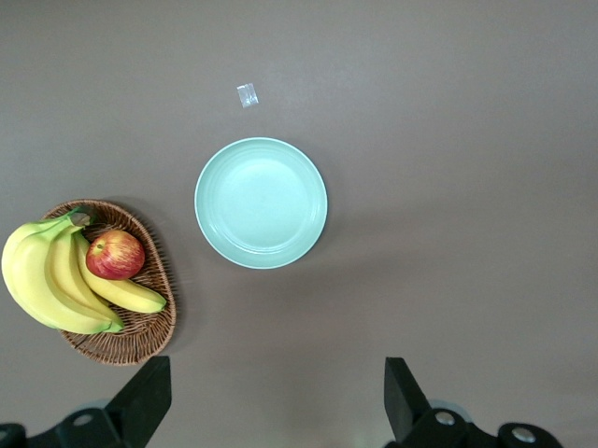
Edge to edge, the plate spans 20 cm.
